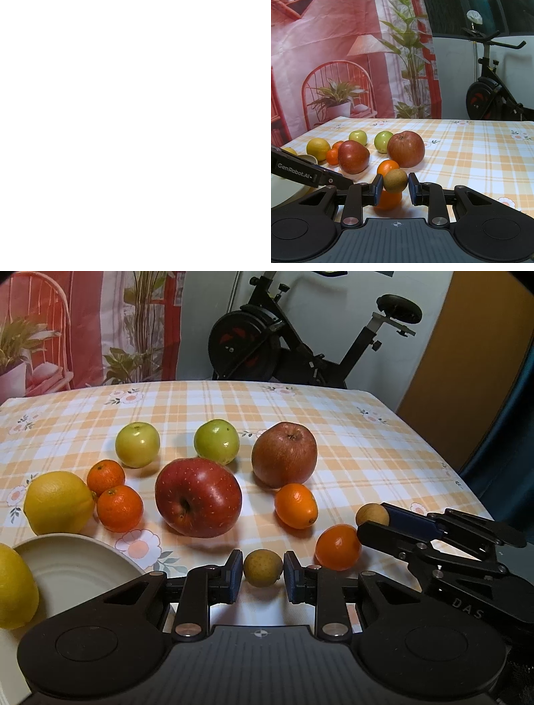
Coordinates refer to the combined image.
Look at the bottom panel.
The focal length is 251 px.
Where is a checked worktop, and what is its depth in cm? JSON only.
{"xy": [351, 457], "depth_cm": 31.5}
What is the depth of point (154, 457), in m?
0.23
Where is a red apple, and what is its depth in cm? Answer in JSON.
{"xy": [198, 501], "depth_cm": 16.4}
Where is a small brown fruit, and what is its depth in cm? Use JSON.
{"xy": [262, 568], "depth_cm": 14.5}
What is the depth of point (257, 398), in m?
0.39
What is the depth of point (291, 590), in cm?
10.6
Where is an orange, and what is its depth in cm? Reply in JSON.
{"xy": [337, 546], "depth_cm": 18.0}
